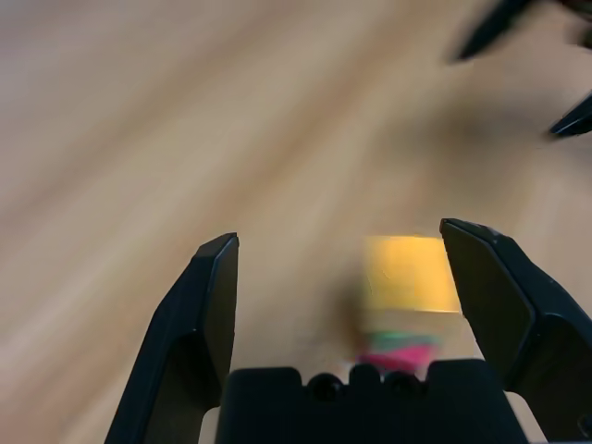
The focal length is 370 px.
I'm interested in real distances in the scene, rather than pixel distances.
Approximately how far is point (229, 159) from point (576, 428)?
1.128ft

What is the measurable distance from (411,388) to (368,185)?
0.302 meters

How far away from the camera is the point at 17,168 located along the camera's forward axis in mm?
372

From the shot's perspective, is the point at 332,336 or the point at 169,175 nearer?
the point at 332,336

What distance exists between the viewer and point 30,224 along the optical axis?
336 millimetres

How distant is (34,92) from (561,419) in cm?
54.4

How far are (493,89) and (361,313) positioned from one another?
31.7 centimetres

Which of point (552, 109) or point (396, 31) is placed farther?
point (396, 31)

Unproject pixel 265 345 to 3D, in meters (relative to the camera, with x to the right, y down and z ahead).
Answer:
(-0.023, 0.093, 0.275)

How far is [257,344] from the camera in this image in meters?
0.275

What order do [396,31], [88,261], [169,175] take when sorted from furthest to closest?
[396,31]
[169,175]
[88,261]

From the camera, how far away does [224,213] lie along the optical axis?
340mm

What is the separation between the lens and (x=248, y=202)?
34.6cm

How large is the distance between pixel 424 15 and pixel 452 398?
1.845ft

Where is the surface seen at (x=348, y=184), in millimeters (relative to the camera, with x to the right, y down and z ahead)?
(51, -36, 354)

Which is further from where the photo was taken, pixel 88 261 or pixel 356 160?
pixel 356 160

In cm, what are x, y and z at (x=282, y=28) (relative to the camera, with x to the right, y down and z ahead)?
(-1.7, -26.1, 49.2)

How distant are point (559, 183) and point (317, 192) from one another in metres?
0.232

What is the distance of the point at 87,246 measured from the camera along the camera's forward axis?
0.323 metres

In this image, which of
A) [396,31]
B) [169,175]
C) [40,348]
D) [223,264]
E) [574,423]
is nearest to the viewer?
[574,423]

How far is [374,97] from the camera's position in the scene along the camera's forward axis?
41.9 centimetres

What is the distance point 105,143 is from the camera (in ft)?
1.275

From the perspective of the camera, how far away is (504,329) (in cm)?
8.8
